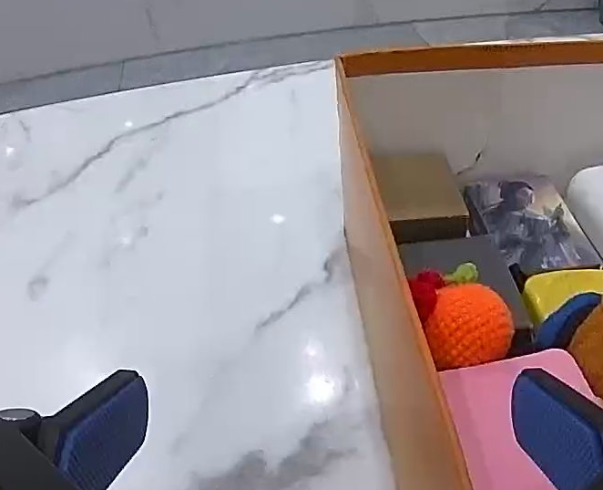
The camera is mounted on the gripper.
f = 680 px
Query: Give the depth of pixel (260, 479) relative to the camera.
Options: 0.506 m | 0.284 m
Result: 0.284 m
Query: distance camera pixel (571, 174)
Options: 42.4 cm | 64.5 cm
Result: 42.4 cm
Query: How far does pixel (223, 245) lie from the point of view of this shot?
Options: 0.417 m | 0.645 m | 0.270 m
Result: 0.417 m
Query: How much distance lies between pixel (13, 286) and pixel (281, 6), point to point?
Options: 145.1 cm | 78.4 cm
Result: 145.1 cm
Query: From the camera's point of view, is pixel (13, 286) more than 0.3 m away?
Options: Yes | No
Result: Yes
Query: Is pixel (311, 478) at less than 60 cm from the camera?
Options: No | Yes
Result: Yes
